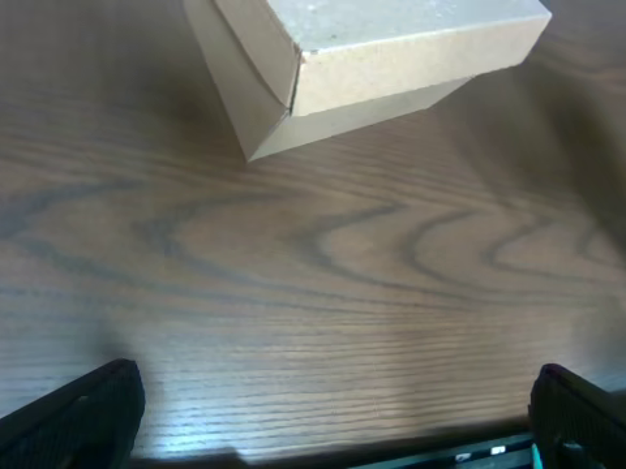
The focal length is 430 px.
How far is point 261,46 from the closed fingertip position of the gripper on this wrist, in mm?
190

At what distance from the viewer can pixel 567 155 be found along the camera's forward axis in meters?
0.475

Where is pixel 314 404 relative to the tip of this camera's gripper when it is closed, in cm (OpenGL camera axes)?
(-0.2, -9.7, -23.0)

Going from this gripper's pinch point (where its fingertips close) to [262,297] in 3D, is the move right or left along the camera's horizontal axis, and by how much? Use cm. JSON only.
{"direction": "left", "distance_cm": 4.1}

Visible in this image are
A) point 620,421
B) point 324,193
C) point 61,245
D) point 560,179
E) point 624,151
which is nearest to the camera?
point 620,421

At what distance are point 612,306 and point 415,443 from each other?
0.300m

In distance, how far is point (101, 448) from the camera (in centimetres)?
8.4

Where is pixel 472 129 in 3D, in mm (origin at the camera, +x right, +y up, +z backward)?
(164, 108, -425)

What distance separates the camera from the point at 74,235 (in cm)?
28.3

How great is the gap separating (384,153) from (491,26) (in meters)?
0.147

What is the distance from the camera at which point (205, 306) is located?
1.006 feet

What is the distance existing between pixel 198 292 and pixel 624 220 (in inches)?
19.91

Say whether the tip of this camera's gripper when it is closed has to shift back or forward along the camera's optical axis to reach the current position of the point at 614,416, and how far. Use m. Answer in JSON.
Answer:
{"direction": "back", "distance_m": 0.029}

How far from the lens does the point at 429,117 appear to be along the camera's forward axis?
40.6cm

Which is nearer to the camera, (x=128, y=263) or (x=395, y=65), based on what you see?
(x=395, y=65)

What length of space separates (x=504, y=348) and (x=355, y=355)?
16.2cm

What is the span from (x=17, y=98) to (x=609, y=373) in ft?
1.970

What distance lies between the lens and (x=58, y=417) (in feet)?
0.230

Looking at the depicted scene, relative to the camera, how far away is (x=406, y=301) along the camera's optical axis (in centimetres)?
36.8

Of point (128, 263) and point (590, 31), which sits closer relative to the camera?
point (128, 263)

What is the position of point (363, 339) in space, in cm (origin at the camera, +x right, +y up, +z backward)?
(4.2, -8.7, -34.8)

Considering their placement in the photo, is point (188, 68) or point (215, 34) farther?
point (188, 68)

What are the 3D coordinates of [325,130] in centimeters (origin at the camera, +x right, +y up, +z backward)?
(1.0, 7.9, -32.3)

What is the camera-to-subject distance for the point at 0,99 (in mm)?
279

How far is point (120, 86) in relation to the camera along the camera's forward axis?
0.307 metres

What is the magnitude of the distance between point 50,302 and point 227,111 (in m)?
0.180

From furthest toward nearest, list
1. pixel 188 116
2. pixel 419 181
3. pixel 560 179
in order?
pixel 560 179
pixel 419 181
pixel 188 116
